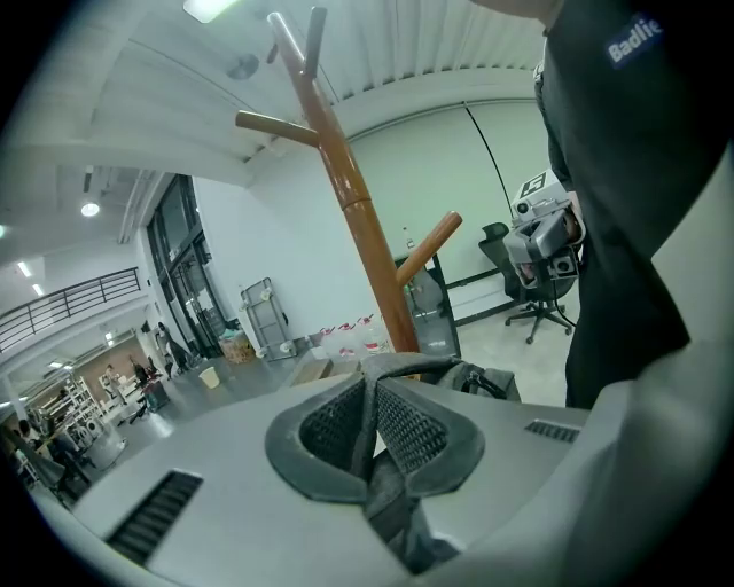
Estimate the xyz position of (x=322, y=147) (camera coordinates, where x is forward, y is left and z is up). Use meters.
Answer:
(0.142, 0.045, 0.146)

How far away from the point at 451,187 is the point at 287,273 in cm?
223.3

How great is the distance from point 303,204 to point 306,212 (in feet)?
0.36

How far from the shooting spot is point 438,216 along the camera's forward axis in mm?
1801

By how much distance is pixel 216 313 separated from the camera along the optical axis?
278.3 cm

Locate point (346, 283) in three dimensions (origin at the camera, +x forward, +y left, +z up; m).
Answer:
(1.993, 0.243, 0.090)

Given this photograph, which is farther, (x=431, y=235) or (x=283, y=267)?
(x=283, y=267)

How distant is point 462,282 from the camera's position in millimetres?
1955

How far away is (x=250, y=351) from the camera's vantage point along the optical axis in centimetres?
251.9

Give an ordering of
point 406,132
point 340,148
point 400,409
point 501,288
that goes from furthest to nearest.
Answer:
point 501,288 → point 406,132 → point 340,148 → point 400,409

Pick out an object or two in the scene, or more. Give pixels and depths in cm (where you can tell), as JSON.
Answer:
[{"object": "strap", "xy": [387, 497]}, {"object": "backpack", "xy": [465, 373]}, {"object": "rack pole", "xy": [357, 219], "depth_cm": 15.8}]

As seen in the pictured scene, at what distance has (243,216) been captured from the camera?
2.00m

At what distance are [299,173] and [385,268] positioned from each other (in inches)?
89.32

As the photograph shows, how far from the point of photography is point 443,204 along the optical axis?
1.76 m

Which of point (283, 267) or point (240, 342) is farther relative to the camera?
point (240, 342)

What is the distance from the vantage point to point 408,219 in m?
1.88

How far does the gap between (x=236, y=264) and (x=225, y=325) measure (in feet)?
4.94

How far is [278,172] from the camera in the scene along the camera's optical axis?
1.78m
